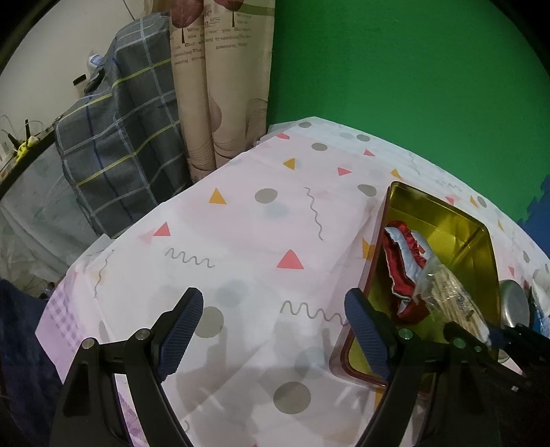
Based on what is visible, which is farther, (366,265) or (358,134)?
(358,134)

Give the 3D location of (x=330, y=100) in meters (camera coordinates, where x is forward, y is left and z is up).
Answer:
(0.441, -0.142, 0.333)

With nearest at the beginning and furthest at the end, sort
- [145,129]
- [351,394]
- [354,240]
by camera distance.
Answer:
1. [351,394]
2. [354,240]
3. [145,129]

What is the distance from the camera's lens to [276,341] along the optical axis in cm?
17.3

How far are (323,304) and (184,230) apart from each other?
190mm

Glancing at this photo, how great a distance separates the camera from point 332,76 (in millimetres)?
395

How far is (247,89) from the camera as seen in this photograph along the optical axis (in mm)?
378

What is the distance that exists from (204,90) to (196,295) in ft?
1.288

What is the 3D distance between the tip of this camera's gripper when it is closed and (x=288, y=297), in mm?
75

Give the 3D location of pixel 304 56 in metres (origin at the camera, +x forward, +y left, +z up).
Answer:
(0.394, -0.078, 0.446)

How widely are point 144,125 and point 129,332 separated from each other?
0.575 m

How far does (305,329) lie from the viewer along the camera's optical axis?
179mm

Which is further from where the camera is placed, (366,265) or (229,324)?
(366,265)

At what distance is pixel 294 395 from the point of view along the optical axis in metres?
0.142

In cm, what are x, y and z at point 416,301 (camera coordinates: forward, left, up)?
(15.4, -12.9, -6.2)

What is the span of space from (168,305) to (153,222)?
13.3cm

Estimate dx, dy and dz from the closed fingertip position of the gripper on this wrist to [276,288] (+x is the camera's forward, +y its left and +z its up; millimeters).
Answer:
(75, -3, -19)

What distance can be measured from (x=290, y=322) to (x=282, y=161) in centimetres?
26.4

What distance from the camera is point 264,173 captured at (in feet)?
1.073

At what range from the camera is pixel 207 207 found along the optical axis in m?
0.280

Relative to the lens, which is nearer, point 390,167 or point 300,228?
point 300,228

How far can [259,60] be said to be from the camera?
366 mm

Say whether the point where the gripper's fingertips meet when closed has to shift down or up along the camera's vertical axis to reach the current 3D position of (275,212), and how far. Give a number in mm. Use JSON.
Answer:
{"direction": "up", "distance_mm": 62}

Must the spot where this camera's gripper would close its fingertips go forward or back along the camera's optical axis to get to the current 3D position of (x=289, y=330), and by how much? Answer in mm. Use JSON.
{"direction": "forward", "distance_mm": 48}

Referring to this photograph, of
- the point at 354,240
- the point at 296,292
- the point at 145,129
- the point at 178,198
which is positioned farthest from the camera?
the point at 145,129

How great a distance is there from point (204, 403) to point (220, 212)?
22.6 cm

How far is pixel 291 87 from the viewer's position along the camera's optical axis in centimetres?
48.1
